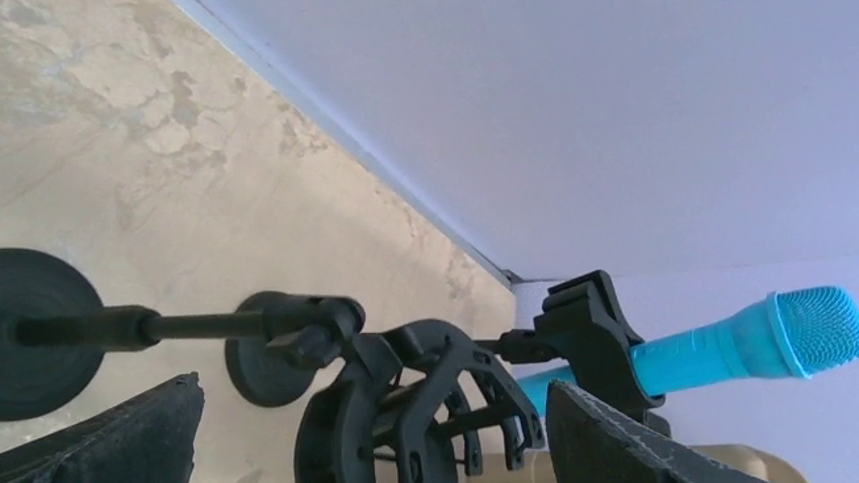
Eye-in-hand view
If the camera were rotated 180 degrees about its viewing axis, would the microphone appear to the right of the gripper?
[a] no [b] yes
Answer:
[a]
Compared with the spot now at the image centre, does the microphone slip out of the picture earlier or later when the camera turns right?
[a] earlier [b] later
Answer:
[b]
